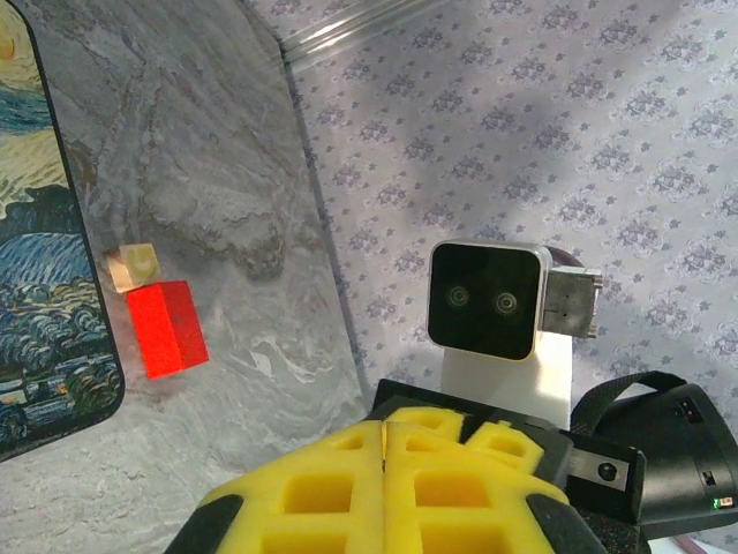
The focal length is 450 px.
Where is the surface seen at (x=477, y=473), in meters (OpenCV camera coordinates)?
(0.016, 0.030, 0.069)

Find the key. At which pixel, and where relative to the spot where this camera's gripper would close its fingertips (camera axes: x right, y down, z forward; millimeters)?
(167, 329), offset (-136, -1, 200)

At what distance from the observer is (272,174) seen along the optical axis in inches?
22.46

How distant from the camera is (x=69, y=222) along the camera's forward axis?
0.181 m

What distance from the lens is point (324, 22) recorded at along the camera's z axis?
2.488ft

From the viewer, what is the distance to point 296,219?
0.599m

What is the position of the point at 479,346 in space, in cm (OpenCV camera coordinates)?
(3.9, 2.6, 17.1)

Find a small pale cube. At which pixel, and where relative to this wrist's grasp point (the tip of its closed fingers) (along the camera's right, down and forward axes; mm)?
(129,266), offset (-162, -43, 202)

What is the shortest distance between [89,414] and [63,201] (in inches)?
3.35

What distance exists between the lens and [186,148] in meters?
0.414

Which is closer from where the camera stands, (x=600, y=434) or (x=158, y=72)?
(x=600, y=434)

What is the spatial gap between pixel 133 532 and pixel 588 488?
0.250 meters

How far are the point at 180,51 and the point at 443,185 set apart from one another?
1.359ft

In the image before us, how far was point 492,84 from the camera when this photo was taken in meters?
0.706

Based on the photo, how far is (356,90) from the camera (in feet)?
2.543

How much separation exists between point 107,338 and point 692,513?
0.858 feet

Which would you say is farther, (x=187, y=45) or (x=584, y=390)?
(x=584, y=390)

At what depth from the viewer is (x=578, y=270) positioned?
166 millimetres

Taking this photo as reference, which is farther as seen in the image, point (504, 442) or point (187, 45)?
point (187, 45)
